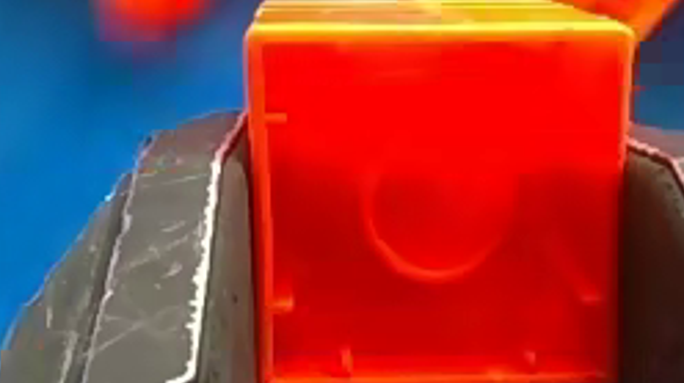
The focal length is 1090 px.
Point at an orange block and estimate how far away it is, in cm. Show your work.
Pixel: (434, 194)
Opposite edges: (252, 195), (619, 195)
Apparent span = 619 - 252 = 367 px
Real span ~ 3.0 cm
Distance = focal length * real span / apparent span = 1090 * 3.0 / 367 = 8.9 cm
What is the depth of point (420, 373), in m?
0.094
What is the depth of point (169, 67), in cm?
19.8
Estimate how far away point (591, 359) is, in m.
0.093
